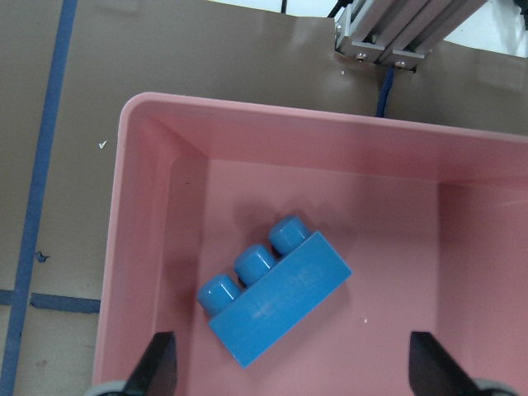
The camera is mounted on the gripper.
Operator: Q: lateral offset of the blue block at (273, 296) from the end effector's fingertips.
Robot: left by 0.8 cm
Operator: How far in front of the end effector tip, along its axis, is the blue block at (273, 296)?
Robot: 8.9 cm
